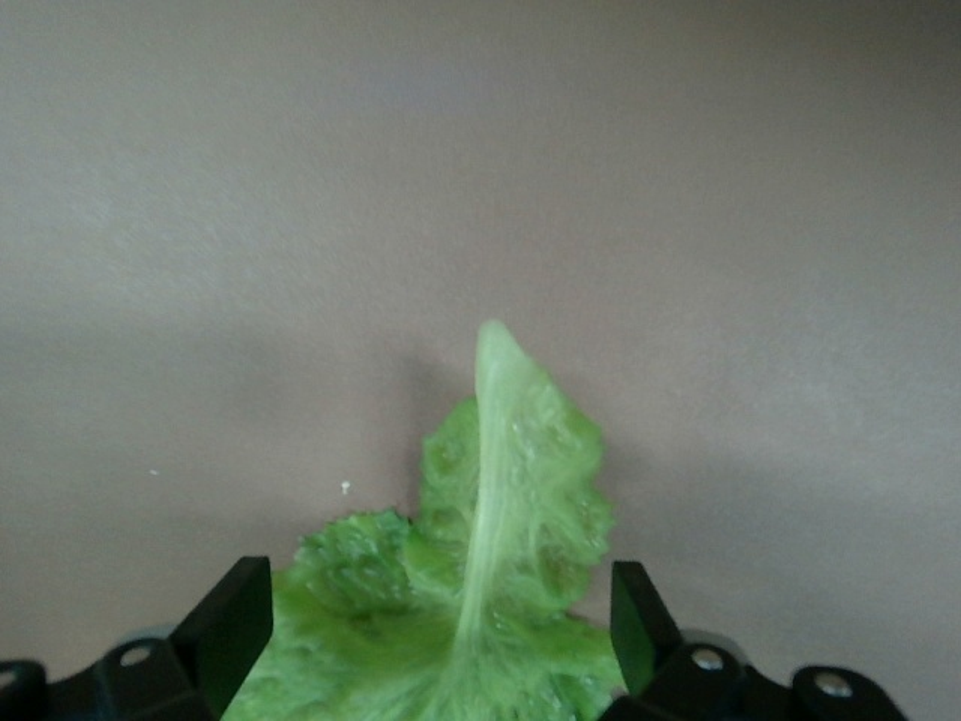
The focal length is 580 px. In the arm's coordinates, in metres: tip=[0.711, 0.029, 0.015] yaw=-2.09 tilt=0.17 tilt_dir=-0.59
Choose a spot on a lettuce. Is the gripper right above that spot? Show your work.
Lettuce: pixel (431, 616)
Where the gripper would land: (447, 566)
Offset right in the image ≈ -0.004 m
Offset up in the image ≈ -0.015 m
Image right, in the arm's axes = (cos(yaw), sin(yaw)) = (cos(-2.09), sin(-2.09)) = (-0.496, -0.868)
Image up, in the arm's axes = (-sin(yaw), cos(yaw)) = (0.868, -0.496)
Move = offset right * image right + offset up * image up = -0.004 * (-0.496, -0.868) + (-0.015) * (0.868, -0.496) = (-0.011, 0.011) m
Target = tip + move = (0.711, 0.029) + (-0.011, 0.011) = (0.700, 0.040) m
Length of the move = sqrt((-0.011)^2 + 0.011^2) = 0.016 m
Lined up (within 0.02 m)? 0.016 < 0.02, so yes
